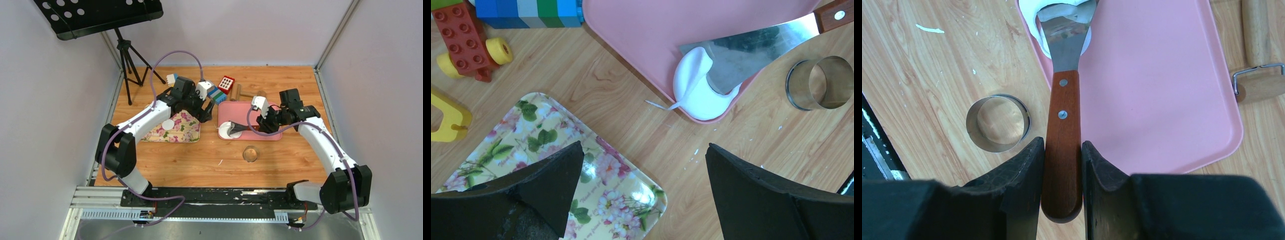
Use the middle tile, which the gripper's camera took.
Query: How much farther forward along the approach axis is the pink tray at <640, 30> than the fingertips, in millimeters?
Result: 172 millimeters from the fingertips.
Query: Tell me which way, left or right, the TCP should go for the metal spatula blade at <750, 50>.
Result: Hmm, right.
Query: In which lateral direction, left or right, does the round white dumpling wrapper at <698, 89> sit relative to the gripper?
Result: Right, as far as I can tell.
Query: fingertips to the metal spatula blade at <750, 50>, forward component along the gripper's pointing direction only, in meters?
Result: Approx. 0.111 meters.
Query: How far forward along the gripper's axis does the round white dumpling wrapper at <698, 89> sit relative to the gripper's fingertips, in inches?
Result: About 4.3 inches, forward only.
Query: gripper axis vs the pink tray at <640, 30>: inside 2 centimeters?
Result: Yes
